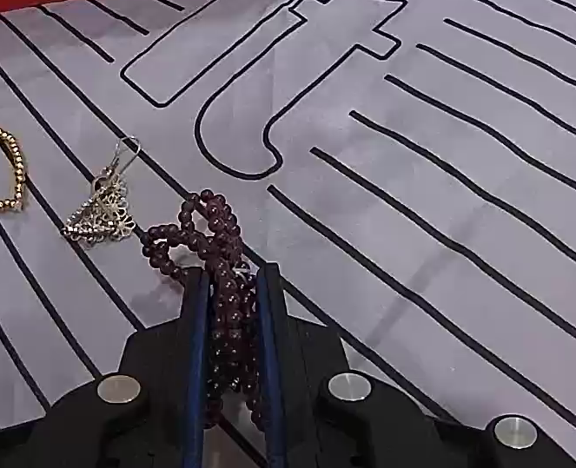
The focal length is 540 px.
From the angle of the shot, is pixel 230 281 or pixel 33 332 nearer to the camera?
pixel 230 281

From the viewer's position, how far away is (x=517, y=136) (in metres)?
0.156

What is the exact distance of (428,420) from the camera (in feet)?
0.234

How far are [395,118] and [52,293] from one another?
122 millimetres

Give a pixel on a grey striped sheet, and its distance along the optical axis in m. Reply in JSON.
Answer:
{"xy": [536, 134], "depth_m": 0.155}

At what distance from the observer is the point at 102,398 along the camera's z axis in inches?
2.83

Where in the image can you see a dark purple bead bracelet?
(206, 238)

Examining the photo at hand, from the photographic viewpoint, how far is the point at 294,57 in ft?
0.616

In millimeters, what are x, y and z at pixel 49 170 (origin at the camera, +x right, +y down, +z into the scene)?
(-87, -22, 182)

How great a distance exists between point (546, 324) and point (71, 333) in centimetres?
13.3

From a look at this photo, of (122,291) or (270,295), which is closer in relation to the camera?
(270,295)

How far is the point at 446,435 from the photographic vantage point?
7.4cm

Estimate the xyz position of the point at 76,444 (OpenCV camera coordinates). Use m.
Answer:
(-0.027, 0.028, 0.063)

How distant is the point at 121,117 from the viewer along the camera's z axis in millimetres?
188

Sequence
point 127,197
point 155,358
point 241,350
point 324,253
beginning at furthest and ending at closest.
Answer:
point 127,197 > point 324,253 > point 241,350 > point 155,358

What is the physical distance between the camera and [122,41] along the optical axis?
208 millimetres

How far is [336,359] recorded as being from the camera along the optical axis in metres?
0.087

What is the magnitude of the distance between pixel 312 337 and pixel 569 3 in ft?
0.570

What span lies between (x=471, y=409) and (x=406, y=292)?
3.6 cm
